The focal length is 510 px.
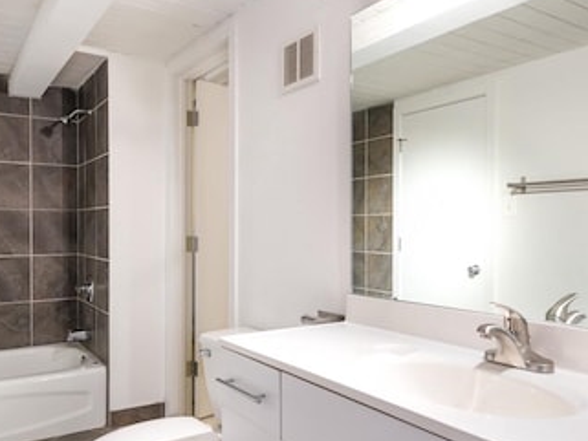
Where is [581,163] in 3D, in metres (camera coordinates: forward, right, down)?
(1.22, 0.66, -0.13)

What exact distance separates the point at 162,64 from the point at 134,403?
6.81ft

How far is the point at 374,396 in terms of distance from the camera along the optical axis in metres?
0.96

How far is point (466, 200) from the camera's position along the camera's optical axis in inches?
58.1

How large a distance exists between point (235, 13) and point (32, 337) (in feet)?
8.48

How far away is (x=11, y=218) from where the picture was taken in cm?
337

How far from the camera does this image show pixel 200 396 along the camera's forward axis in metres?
3.02

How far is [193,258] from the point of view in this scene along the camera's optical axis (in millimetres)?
3043

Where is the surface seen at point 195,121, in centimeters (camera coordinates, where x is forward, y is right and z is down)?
(303, -60, -59)

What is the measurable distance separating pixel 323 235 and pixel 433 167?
1.61 ft

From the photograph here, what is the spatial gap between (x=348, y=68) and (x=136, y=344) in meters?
2.12

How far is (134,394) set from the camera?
3015 mm

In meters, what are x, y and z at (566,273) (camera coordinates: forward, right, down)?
(1.23, 0.64, 0.12)

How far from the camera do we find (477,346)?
1.35 metres

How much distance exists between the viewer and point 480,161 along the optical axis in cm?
144

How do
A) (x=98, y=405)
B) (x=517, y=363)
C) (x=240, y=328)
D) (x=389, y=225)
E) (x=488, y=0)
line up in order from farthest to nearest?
1. (x=98, y=405)
2. (x=240, y=328)
3. (x=389, y=225)
4. (x=488, y=0)
5. (x=517, y=363)

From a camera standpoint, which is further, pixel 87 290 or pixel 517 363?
pixel 87 290

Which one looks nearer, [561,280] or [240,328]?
[561,280]

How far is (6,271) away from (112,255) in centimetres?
99

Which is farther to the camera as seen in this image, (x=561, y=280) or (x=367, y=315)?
(x=367, y=315)

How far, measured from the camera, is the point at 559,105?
1.26 metres

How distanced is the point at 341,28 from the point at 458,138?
622mm

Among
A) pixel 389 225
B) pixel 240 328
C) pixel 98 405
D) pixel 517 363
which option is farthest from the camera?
pixel 98 405
